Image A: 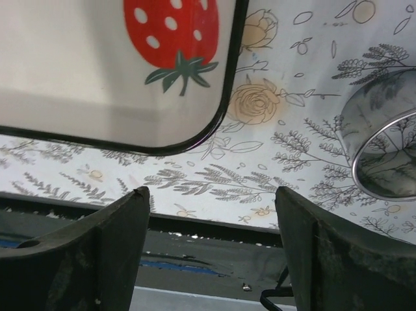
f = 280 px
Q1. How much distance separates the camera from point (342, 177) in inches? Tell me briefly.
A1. Point (342, 177) appears at a camera distance of 7.3 inches.

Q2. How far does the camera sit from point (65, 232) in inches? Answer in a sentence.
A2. From the look of it, point (65, 232) is 3.5 inches from the camera.

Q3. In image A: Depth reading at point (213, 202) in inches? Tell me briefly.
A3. Measured from the camera, point (213, 202) is 8.5 inches away.

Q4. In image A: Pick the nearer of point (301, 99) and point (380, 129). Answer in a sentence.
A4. Between point (301, 99) and point (380, 129), the one more in the foreground is point (380, 129).

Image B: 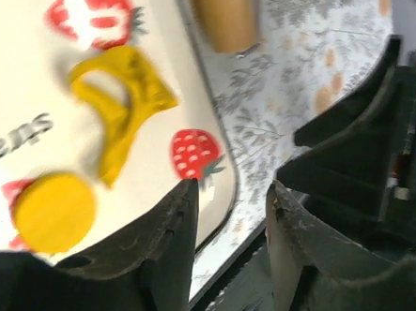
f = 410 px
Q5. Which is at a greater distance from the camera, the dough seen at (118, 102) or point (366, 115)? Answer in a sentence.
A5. Between the dough seen at (118, 102) and point (366, 115), the one lying at greater depth is the dough seen at (118, 102).

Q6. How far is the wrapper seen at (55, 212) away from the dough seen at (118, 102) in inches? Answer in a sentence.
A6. The vector from the wrapper seen at (55, 212) to the dough seen at (118, 102) has a length of 3.3 inches.

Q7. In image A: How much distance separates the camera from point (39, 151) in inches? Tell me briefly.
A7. Point (39, 151) lies at roughly 7.6 inches from the camera.

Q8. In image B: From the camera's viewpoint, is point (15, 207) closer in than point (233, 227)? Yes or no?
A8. yes

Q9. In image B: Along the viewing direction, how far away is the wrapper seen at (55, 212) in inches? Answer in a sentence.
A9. The z-distance from the camera to the wrapper seen at (55, 212) is 10.5 inches.

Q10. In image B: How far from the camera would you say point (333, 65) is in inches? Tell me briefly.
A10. Point (333, 65) is at a depth of 19.6 inches.

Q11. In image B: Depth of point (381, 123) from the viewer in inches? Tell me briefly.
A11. Point (381, 123) has a depth from the camera of 9.4 inches.

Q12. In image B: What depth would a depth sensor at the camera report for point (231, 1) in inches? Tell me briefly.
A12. Point (231, 1) is at a depth of 12.0 inches.

